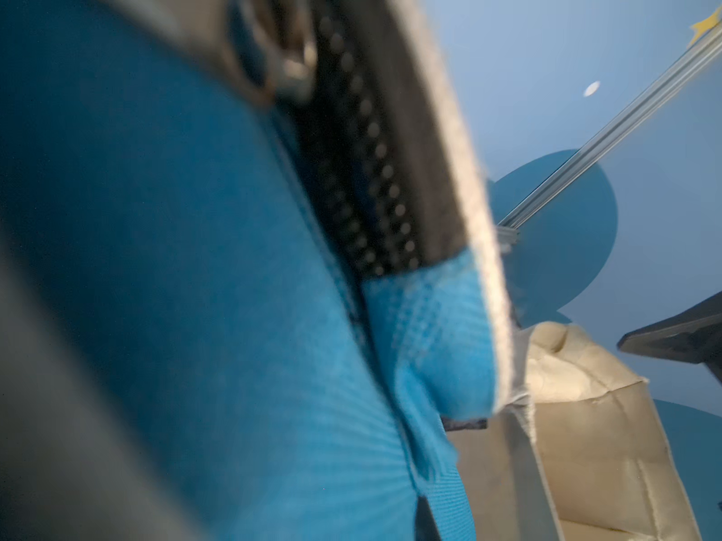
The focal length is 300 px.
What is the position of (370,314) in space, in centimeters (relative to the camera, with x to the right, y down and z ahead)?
(0.2, 0.9, 6.5)

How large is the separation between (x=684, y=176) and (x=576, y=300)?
0.301 meters

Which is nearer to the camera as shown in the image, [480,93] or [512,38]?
[512,38]

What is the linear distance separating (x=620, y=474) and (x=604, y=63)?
0.630m

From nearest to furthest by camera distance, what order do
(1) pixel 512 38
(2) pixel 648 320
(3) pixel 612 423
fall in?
(3) pixel 612 423 < (1) pixel 512 38 < (2) pixel 648 320

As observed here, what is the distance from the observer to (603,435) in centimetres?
31.4

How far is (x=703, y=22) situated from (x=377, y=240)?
2.847ft

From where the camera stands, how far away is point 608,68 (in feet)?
1.880

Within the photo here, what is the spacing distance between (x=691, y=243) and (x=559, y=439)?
0.527m

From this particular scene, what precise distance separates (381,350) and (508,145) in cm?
72.1

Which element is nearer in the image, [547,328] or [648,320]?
[547,328]

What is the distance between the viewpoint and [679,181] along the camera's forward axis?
23.73 inches

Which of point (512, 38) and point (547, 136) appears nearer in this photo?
point (512, 38)

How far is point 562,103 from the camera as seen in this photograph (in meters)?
0.609

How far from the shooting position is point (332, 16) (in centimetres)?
5.6

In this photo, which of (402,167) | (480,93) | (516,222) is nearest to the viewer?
(402,167)

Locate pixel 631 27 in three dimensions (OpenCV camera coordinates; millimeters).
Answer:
(447, -376, 519)

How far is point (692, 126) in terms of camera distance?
0.590 meters

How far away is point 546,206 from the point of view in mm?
802

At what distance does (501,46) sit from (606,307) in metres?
0.572

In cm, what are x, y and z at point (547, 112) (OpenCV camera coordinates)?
(37.3, -29.3, 61.7)

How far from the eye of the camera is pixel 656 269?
62.4 cm

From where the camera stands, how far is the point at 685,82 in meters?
0.600
